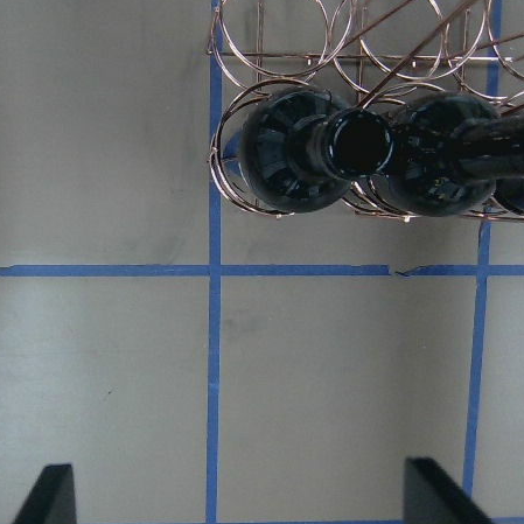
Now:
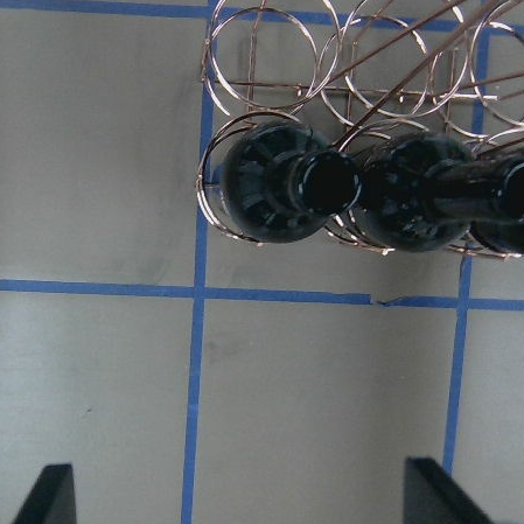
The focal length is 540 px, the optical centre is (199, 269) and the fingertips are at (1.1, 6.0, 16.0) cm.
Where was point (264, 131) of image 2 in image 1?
[281, 98]
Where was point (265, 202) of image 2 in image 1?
[287, 170]
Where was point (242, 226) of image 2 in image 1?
[261, 197]
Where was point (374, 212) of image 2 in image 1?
[396, 178]
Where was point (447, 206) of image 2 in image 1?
[474, 165]
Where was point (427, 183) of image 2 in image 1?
[453, 144]
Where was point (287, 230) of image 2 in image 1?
[309, 199]
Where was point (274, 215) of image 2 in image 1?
[297, 182]
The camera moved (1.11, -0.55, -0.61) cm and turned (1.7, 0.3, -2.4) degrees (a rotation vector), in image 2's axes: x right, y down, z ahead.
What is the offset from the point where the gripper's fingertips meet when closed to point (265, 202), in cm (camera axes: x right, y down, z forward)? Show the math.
Match in image 1: (287, 170)
Lens distortion: small
Corrected for the turn = (287, 170) rotated by (-1.7, -0.3, 2.4) degrees = (287, 190)
Disparity in x = 287 - 265 = 22 px
Pixels from centre = 287 - 199 = 88 px
Depth = (focal length * move right - pixels from centre * move ahead) / disparity = (540 * 1.11 - 88 * (-0.61)) / 22 = (599.4 - (-53.68)) / 22 = 653.08 / 22 = 29.7 cm
Right of the camera = (x - centre x) * depth / focal length = (265 - 199) * 29.7 / 540 = 3.6 cm
Down from the camera = (y - centre y) * depth / focal length = (202 - 269) * 29.7 / 540 = -3.7 cm
From the fingertips = (right, down, depth) - fingertips = (3.6, -3.7, 29.7) - (1.1, 6.0, 16.0) = (2.5, -9.7, 13.7) cm
Is that point where the fingertips would close? no
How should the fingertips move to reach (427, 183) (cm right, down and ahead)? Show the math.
Match in image 1: (453, 144)
Lens distortion: small
Corrected for the turn = (453, 144) rotated by (-1.7, -0.3, 2.4) degrees = (453, 172)
Disparity in x = 453 - 427 = 26 px
Pixels from centre = 453 - 199 = 254 px
Depth = (focal length * move right - pixels from centre * move ahead) / disparity = (540 * 1.11 - 254 * (-0.61)) / 26 = (599.4 - (-154.94)) / 26 = 754.34 / 26 = 29.0 cm
Right of the camera = (x - centre x) * depth / focal length = (427 - 199) * 29.0 / 540 = 12.2 cm
Down from the camera = (y - centre y) * depth / focal length = (183 - 269) * 29.0 / 540 = -4.6 cm
From the fingertips = (right, down, depth) - fingertips = (12.2, -4.6, 29.0) - (1.1, 6.0, 16.0) = (11.1, -10.6, 13.0) cm
Is that point where the fingertips would close? no
